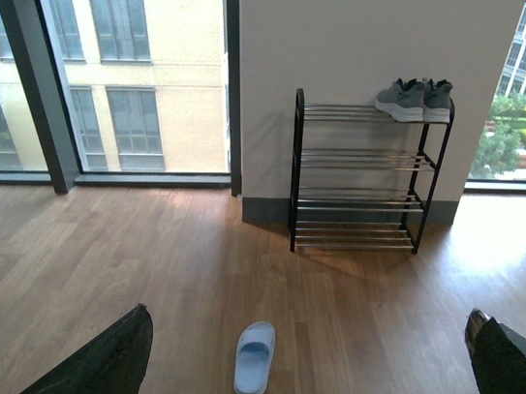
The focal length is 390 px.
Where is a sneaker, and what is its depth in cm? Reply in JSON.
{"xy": [399, 101], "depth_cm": 120.4}
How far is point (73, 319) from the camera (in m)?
1.059
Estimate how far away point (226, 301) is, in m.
1.115
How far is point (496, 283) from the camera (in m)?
1.190
